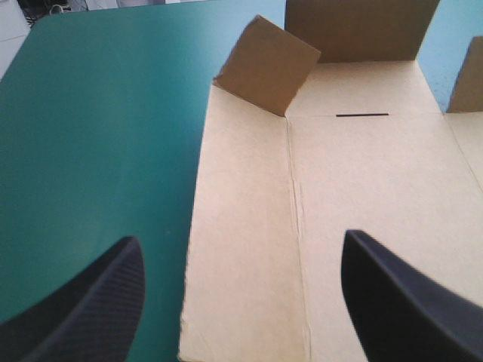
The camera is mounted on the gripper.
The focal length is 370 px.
Relative to where the hand is now, is the teal-green cover at <91, 113> left or right?
Left, as far as I can tell.

Approach-axis distance from fingertips to the teal-green cover at <91, 113>, please. A rough figure will do.
35 centimeters forward.

Would lining up on the brown box at <362, 196> mean heading right? Write 1 for yes and 0 for no.
1

How far must the end effector move forward until its tips are level with the brown box at <362, 196>? A rough figure will do.
It's 22 centimeters.

